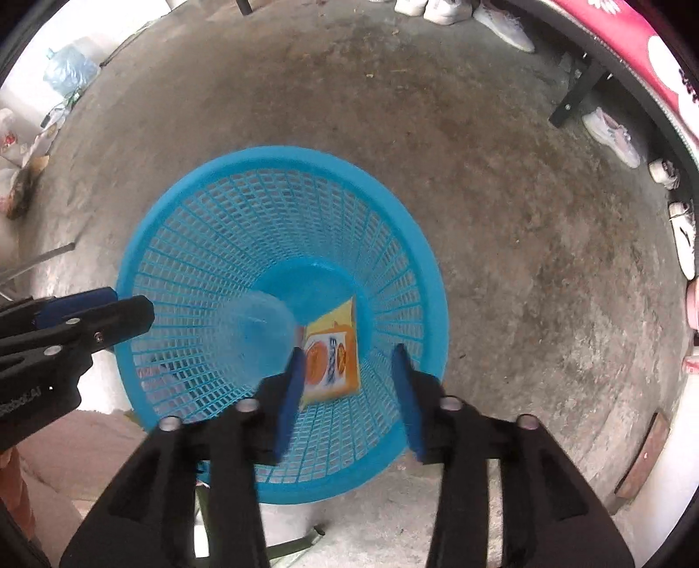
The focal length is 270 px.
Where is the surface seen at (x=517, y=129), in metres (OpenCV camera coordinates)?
(0.343, -0.319, 0.387)

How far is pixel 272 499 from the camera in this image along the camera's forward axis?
137 mm

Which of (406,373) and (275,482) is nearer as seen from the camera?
(406,373)

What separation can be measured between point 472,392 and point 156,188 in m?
0.671

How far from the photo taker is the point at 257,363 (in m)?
0.305

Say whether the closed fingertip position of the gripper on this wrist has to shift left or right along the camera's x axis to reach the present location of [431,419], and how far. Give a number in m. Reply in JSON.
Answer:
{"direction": "right", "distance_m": 0.026}

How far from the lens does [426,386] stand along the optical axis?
89 mm

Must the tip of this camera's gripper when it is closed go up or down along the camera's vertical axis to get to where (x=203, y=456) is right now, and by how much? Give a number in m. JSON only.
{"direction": "down", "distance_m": 0.018}

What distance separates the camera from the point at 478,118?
1.289 ft

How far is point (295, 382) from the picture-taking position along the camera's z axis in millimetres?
101

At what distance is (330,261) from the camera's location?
1.103ft

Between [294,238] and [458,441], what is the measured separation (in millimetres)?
264

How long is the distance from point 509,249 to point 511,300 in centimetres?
8.0

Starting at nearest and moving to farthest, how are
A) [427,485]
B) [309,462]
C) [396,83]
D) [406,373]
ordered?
[406,373], [309,462], [427,485], [396,83]

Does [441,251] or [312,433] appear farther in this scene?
[441,251]

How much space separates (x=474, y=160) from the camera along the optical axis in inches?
15.04

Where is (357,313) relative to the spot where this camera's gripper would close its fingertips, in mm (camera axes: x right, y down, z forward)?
(13, -6, 203)

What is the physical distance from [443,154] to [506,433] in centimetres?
43.2

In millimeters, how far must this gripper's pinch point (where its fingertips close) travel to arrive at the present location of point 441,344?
55

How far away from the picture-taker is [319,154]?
0.539ft

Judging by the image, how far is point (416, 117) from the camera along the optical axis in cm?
39.8

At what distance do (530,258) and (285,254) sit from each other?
37.2 centimetres

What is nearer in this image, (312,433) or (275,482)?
(275,482)

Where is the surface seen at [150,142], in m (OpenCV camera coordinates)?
(-0.464, -0.347, 0.438)

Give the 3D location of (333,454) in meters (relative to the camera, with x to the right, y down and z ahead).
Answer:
(-0.010, 0.123, 0.173)

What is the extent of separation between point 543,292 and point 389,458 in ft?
1.222

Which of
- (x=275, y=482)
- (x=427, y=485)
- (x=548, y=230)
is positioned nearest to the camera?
(x=275, y=482)
